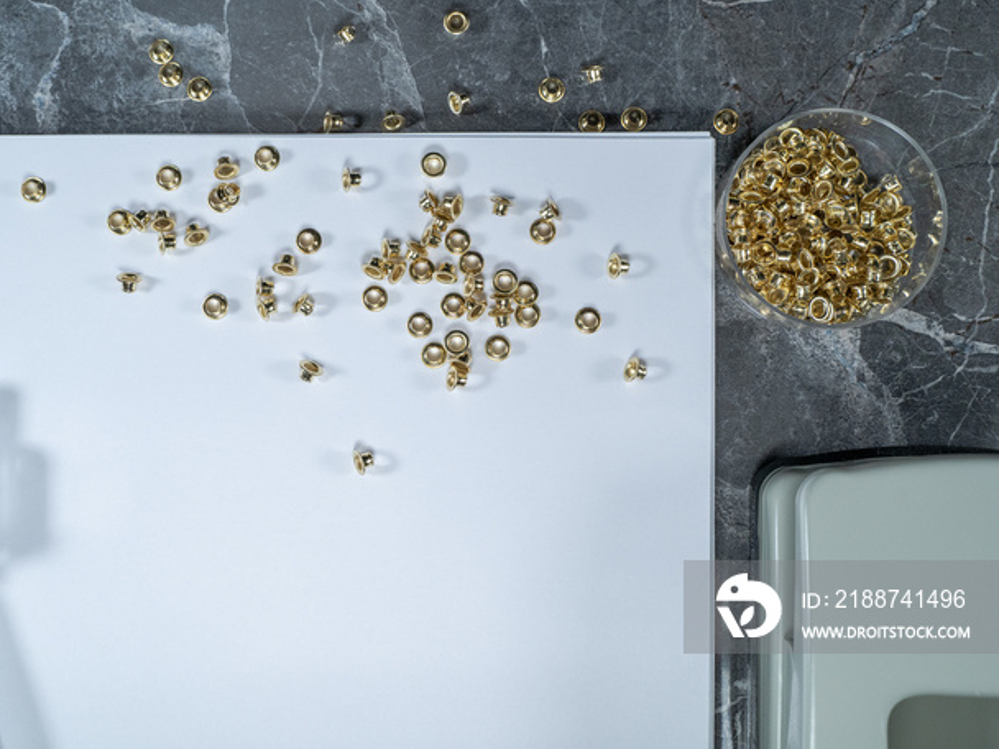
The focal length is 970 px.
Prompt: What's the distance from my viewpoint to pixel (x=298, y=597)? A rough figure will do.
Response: Pixel (x=298, y=597) sits about 0.26m away.

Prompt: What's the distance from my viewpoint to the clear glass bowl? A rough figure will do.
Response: The clear glass bowl sits about 0.28m away.

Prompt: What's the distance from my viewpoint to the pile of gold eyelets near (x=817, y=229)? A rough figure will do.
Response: The pile of gold eyelets near (x=817, y=229) sits about 0.27m away.

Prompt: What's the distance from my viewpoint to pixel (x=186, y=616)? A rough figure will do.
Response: Pixel (x=186, y=616) sits about 0.26m away.

